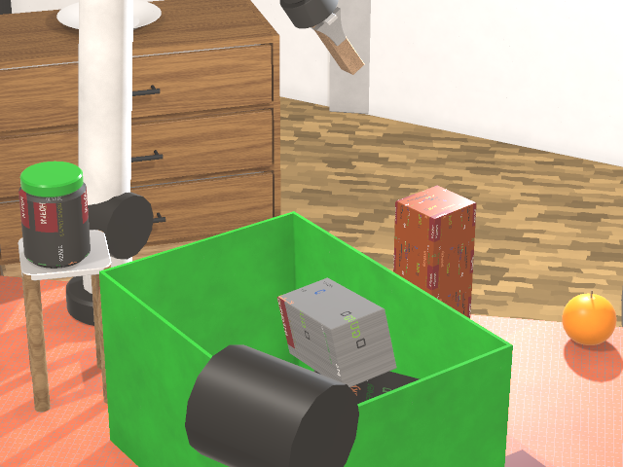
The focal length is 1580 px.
**Question:** Camera distance of the box located at column 337, row 332 (meters)?
**Answer:** 1.56 m.

**Question:** What depth does the camera see the spot at pixel column 62, row 297 at (meters)?
**Answer:** 2.12 m.

**Question:** Which one's nearer, the jar located at column 54, row 214 or the spot at pixel column 238, row 55?
**Answer:** The jar located at column 54, row 214.

**Question:** distance from the jar located at column 54, row 214 to the box located at column 337, row 332 (meters)?
**Answer:** 0.39 m.

**Question:** Say which is nearer to the lens: the spot at pixel column 412, row 253 or the spot at pixel column 353, row 201.
**Answer:** The spot at pixel column 412, row 253.

**Question:** which one is more distant the spot at pixel column 252, row 148 or the spot at pixel column 566, row 312
**Answer:** The spot at pixel column 252, row 148.

